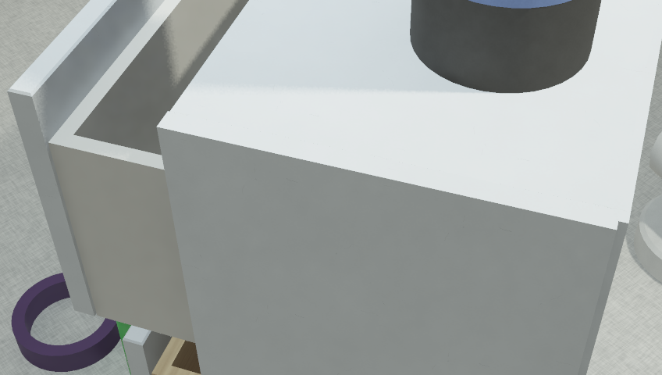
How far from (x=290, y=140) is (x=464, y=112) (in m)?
0.07

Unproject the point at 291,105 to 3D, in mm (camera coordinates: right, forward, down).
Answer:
(-15, 389, -32)

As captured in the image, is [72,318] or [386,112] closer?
[386,112]

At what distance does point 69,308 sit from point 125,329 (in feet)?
0.49

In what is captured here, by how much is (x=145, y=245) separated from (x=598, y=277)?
0.696 ft

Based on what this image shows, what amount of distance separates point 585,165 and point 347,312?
120 millimetres

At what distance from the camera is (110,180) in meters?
0.44

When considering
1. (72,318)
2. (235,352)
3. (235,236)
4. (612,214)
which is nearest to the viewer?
(612,214)

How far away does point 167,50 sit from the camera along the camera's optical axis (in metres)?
0.51

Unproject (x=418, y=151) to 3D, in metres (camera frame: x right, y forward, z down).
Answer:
(0.033, 0.369, -0.013)

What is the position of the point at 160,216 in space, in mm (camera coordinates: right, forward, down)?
(-76, 445, 13)

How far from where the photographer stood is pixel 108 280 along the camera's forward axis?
49.4 centimetres

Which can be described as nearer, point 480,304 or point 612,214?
point 612,214

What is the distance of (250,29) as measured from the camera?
16.79 inches

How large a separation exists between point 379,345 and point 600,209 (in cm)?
12.5

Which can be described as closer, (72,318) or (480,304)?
(480,304)

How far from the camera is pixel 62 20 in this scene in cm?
129.5

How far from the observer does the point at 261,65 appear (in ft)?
1.34

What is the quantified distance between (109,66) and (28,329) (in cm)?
51.7

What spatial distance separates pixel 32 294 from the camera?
932 mm

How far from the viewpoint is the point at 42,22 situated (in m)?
1.29

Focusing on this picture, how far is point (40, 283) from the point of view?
0.94 meters

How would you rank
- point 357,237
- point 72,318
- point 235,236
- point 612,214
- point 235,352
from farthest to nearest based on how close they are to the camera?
point 72,318, point 235,352, point 235,236, point 357,237, point 612,214
